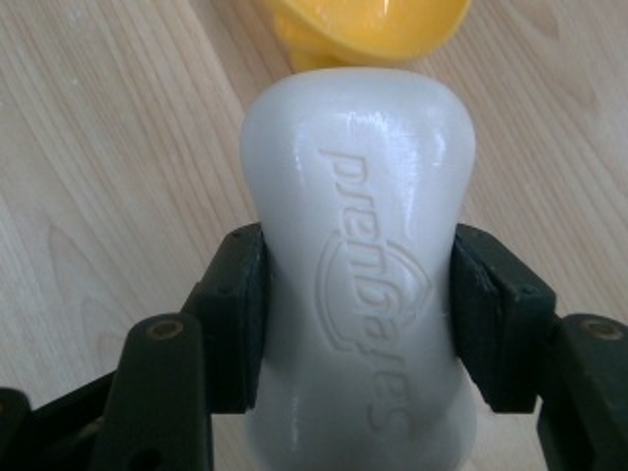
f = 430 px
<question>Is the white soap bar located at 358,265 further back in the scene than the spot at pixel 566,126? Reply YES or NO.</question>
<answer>NO</answer>
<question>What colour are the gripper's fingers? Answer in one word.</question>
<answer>Black</answer>
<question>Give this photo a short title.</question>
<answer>Gripper holding a soap bar</answer>
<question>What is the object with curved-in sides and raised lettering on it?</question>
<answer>It is a bar of Safeguard soap.</answer>
